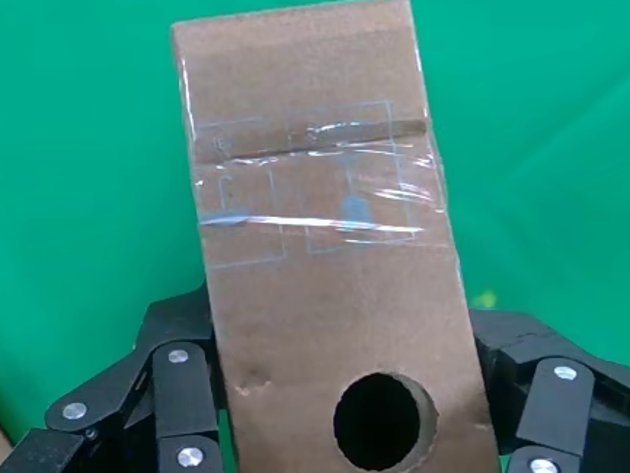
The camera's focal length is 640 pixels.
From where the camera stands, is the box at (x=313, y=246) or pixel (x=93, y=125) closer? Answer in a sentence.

Between the box at (x=313, y=246) and pixel (x=93, y=125), the lens is nearest to the box at (x=313, y=246).

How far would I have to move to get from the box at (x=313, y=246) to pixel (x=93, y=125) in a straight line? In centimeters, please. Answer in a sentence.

Going straight from the box at (x=313, y=246) to pixel (x=93, y=125) covers 29.6 centimeters.

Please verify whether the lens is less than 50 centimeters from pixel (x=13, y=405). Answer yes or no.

yes

